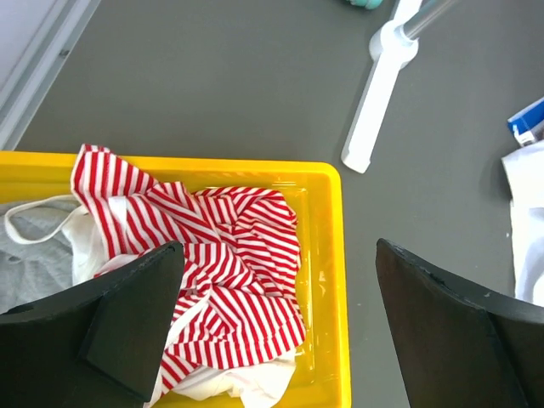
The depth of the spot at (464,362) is 8cm.
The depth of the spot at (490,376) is 7cm.
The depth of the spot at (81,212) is 30cm.
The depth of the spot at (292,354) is 34cm.
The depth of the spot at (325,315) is 34cm.
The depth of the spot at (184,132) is 37cm.
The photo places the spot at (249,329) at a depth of 31cm.
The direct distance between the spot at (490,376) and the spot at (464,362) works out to 1cm.
